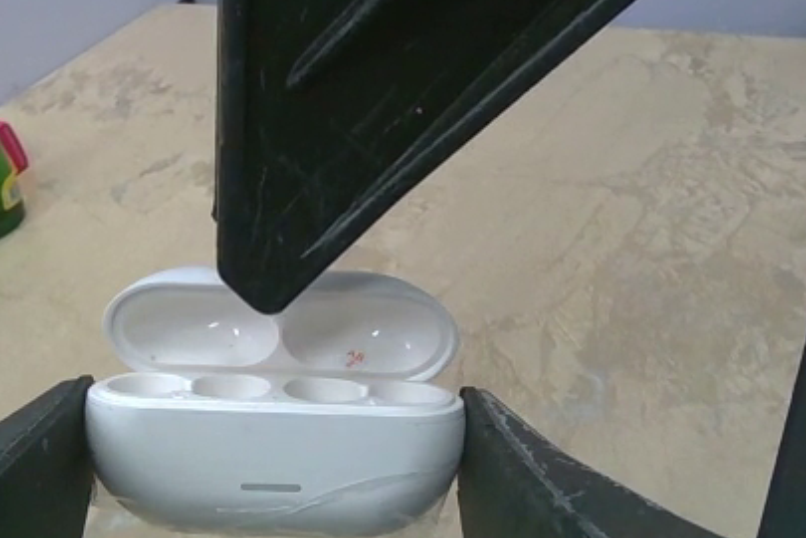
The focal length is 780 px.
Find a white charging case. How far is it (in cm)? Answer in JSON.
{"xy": [291, 425], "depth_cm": 12.7}
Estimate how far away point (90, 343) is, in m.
0.455
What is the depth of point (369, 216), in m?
0.122
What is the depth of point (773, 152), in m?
0.469
